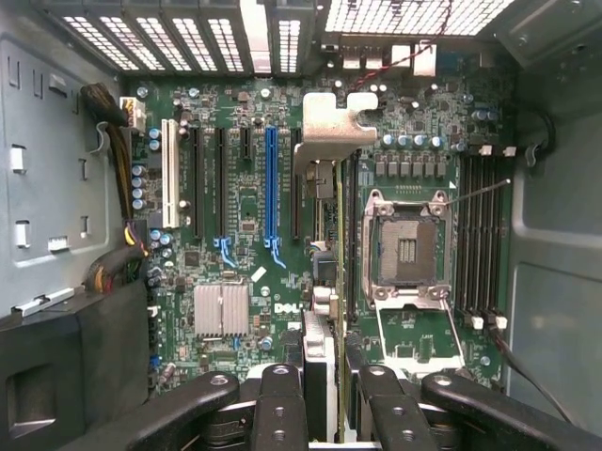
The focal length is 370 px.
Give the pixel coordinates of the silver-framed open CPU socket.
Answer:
(405, 248)

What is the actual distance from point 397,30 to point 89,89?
21.4 cm

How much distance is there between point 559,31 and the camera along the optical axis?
8.69 inches

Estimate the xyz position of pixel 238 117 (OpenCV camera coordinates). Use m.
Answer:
(-0.051, -0.093, 0.306)

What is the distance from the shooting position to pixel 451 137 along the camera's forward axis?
313mm

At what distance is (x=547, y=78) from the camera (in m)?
0.275

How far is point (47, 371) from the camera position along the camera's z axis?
186 millimetres

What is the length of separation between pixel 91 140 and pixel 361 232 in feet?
0.710

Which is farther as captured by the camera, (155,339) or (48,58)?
(155,339)

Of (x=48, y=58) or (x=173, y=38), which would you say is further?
(x=173, y=38)

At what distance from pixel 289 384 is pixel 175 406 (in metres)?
0.030

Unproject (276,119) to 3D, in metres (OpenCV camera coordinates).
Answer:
(-0.020, -0.092, 0.307)

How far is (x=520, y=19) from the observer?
0.773 feet

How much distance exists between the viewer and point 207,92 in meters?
0.303

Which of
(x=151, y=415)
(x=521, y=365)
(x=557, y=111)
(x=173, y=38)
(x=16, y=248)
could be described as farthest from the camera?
(x=521, y=365)

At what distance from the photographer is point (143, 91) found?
301 mm

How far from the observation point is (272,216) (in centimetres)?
30.8

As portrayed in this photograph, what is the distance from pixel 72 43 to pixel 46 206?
107 mm

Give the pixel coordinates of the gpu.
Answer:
[324,178]
